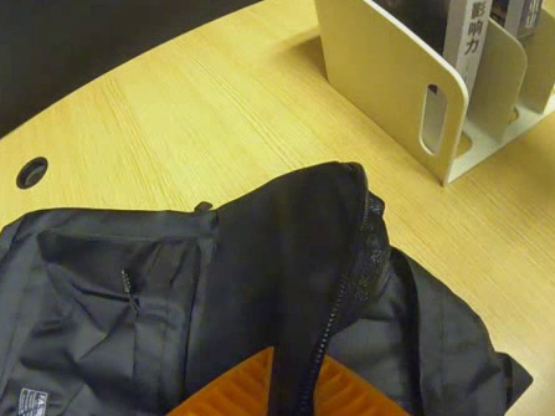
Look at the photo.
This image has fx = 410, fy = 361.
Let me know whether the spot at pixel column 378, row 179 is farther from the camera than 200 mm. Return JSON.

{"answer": true}

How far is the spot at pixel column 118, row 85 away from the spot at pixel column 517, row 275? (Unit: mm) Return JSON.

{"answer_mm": 582}

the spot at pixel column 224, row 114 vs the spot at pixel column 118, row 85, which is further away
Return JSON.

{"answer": "spot at pixel column 118, row 85"}

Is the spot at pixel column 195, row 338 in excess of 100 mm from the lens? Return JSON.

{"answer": true}

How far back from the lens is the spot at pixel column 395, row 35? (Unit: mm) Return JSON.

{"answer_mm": 280}

